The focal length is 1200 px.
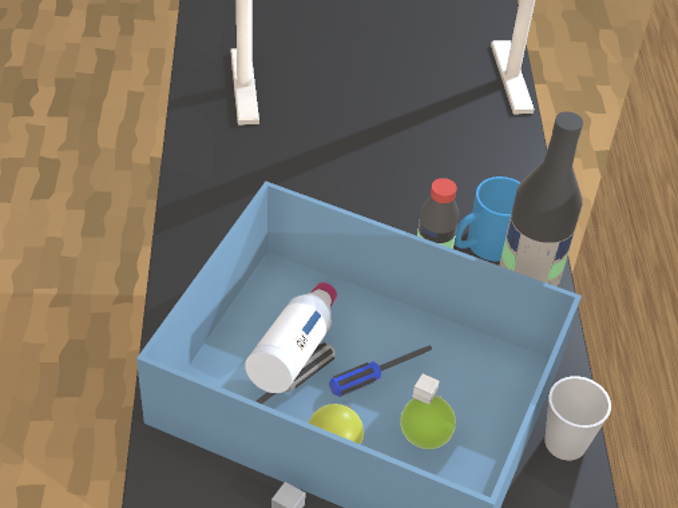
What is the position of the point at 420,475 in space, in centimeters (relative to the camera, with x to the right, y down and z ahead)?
(8.1, 21.9, 118.2)

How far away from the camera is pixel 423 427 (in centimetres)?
129.9

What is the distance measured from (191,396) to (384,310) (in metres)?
0.31

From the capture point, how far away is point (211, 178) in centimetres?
161.8

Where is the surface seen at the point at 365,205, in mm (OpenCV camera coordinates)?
(36, -65, 1599)

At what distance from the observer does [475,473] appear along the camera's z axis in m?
1.32

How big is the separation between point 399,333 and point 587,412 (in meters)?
0.25

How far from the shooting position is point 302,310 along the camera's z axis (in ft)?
4.52

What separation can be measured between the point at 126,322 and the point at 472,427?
4.329 feet

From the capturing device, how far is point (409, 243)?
140.6 cm

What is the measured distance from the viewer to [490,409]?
1382mm

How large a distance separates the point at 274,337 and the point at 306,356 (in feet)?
0.15

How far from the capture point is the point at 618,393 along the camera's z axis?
2.23 meters

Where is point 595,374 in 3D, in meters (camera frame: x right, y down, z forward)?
(0.516, 0.243, 2.395)

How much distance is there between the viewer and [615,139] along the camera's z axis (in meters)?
2.29

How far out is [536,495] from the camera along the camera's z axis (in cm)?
131.1

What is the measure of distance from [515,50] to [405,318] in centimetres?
49.8

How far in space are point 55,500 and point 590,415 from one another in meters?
1.25
